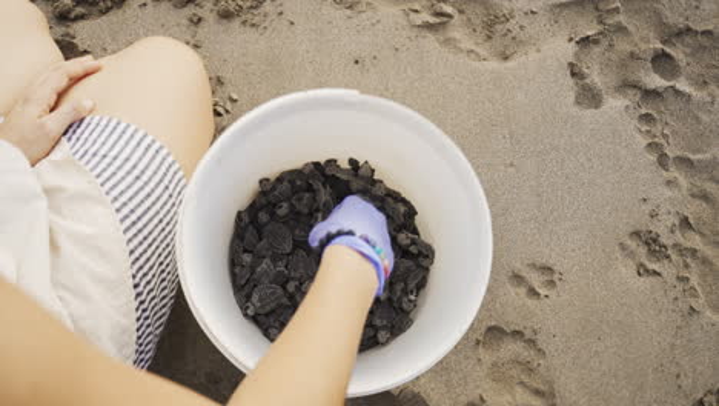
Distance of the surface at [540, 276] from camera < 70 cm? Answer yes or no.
No.
